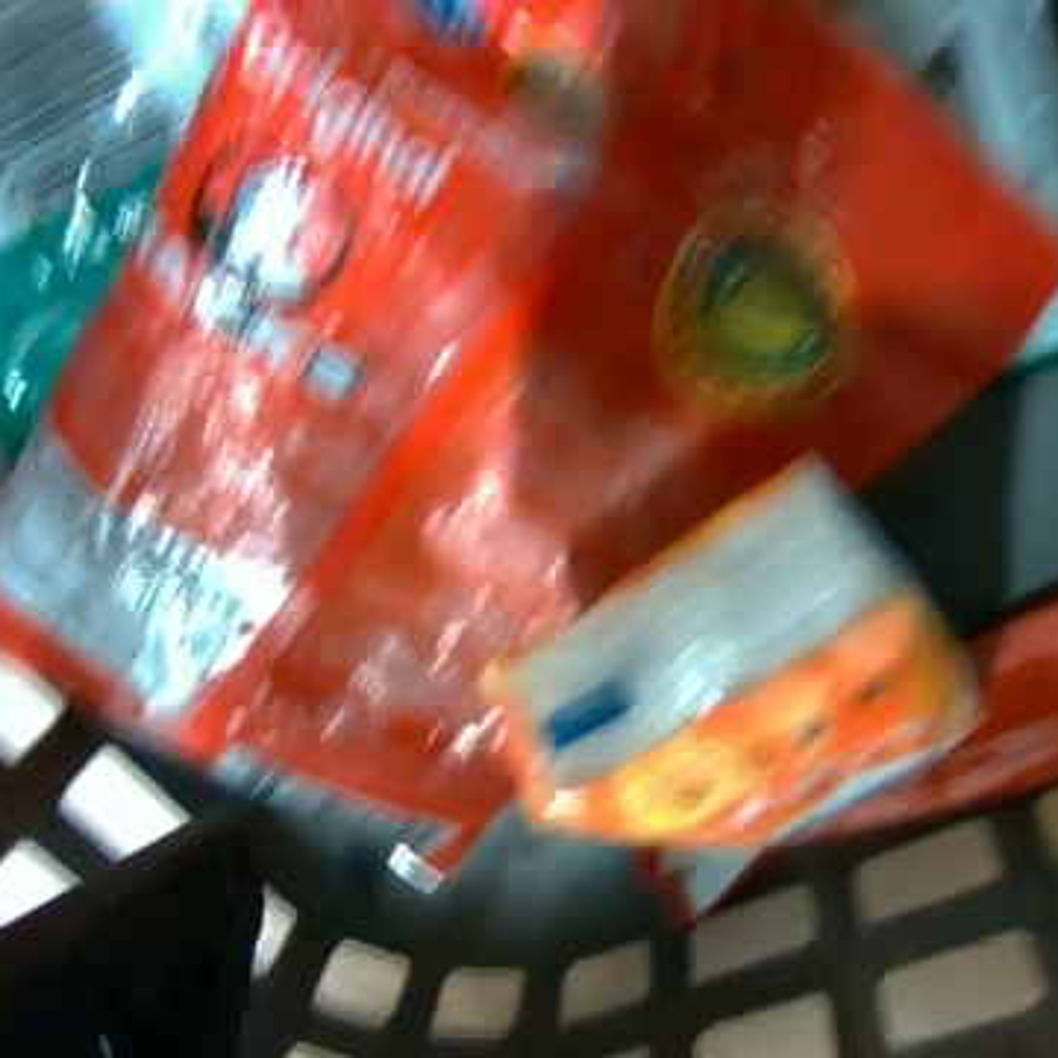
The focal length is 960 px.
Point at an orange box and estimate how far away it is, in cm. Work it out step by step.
Pixel: (736, 662)
Endpoints: (531, 825), (912, 580)
Span in pixels = √((912 - 531)² + (825 - 580)²) = 453 px
True span ≈ 5.4 cm
Distance from the camera = focal length · true span / span in pixels = 960 · 5.4 / 453 = 11.4 cm
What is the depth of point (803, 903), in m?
0.18
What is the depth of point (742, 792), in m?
0.12
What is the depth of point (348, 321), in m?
0.12
